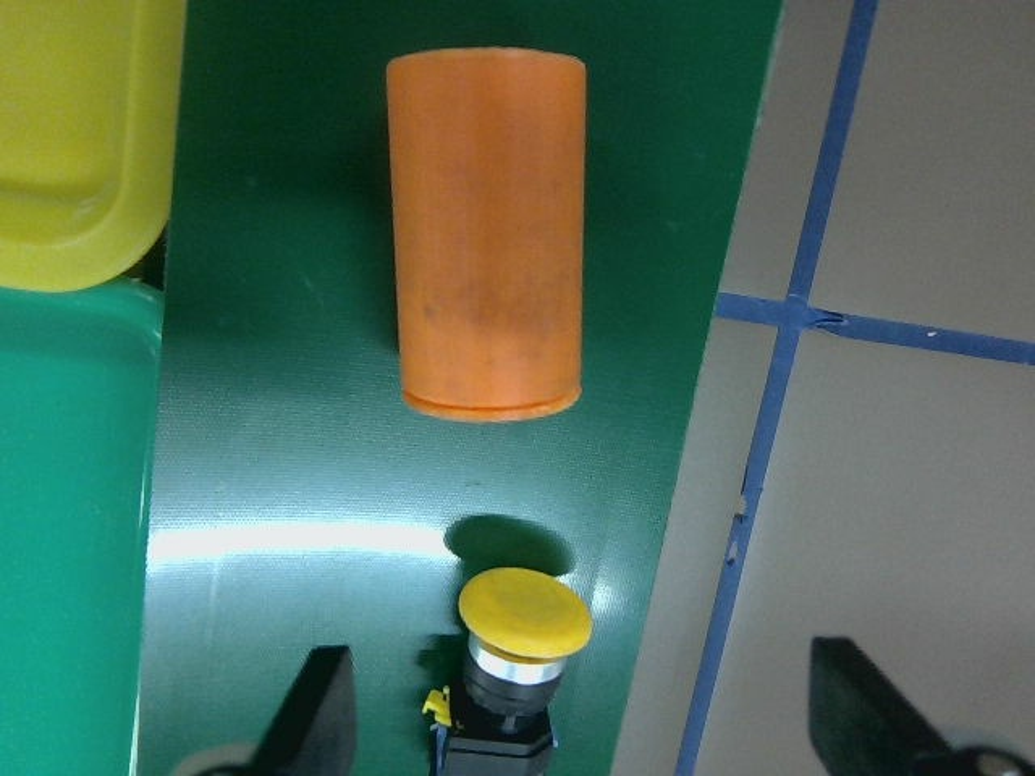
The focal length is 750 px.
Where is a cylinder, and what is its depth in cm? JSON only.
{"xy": [487, 122], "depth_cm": 16.1}
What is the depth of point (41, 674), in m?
0.28
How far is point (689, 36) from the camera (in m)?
0.20
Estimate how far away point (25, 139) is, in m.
0.23
